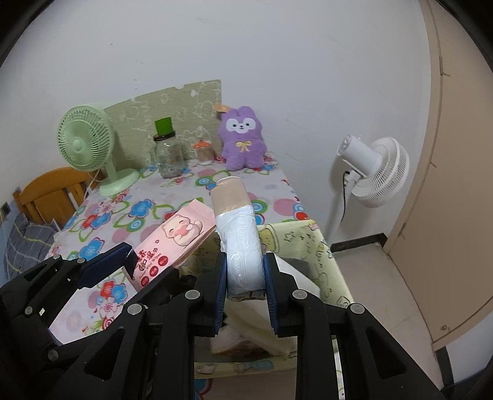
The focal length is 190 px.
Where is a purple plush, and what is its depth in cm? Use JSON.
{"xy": [243, 146], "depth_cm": 53.4}
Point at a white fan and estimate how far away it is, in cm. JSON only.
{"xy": [377, 175], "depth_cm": 52.7}
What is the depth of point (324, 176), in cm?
78.0
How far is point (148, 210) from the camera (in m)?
0.432
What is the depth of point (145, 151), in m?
0.634
